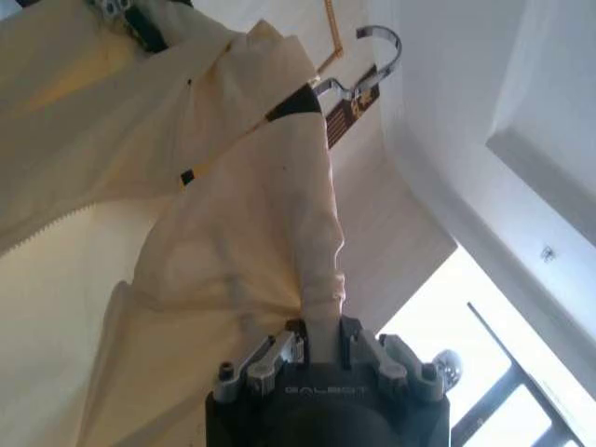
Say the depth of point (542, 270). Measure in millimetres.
approx. 2585mm
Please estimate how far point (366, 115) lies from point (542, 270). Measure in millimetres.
approx. 1896mm
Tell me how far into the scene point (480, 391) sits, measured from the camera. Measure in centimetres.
approx. 380.6cm
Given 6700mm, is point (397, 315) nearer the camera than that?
yes
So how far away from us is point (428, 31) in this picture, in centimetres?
approx. 224.7cm
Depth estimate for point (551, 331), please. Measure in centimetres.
approx. 272.7cm
